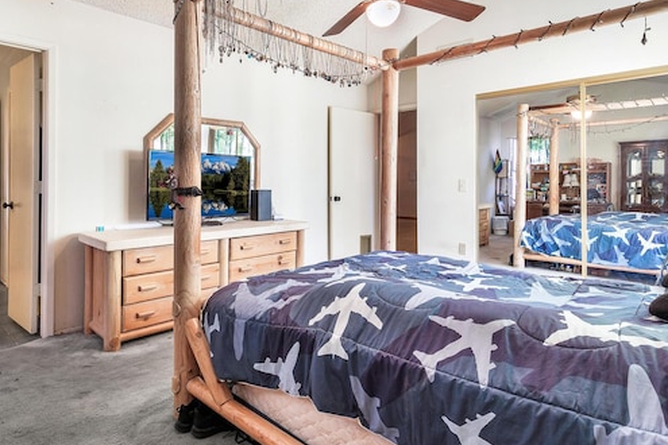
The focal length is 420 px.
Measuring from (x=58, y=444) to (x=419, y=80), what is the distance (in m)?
4.51

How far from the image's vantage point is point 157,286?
294cm

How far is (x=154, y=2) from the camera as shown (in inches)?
122

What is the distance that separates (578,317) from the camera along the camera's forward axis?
1218 mm

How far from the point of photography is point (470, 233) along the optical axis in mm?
4562

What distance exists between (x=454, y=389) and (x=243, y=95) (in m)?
3.55

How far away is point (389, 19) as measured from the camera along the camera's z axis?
78.1 inches

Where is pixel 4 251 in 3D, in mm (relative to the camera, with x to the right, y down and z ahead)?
(-3453, 303, 4284)

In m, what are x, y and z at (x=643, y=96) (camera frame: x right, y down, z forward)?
(2.55, -1.05, 3.61)

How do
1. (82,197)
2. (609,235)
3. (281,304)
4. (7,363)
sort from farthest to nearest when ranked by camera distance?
(609,235) → (82,197) → (7,363) → (281,304)

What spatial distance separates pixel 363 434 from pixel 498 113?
383cm

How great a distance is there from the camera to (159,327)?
9.90ft

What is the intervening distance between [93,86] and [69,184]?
75 cm

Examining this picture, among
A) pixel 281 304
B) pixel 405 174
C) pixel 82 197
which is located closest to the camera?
pixel 281 304

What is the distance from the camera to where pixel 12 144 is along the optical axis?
3.30m

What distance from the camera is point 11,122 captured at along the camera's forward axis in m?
3.34

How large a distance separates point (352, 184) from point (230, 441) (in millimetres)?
3703

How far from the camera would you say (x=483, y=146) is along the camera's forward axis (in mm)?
4500

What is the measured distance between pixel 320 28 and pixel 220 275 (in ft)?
8.46

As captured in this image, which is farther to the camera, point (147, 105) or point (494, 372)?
point (147, 105)

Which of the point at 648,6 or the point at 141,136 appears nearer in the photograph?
the point at 648,6

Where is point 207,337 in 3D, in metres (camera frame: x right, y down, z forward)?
(-0.53, 0.48, 1.76)
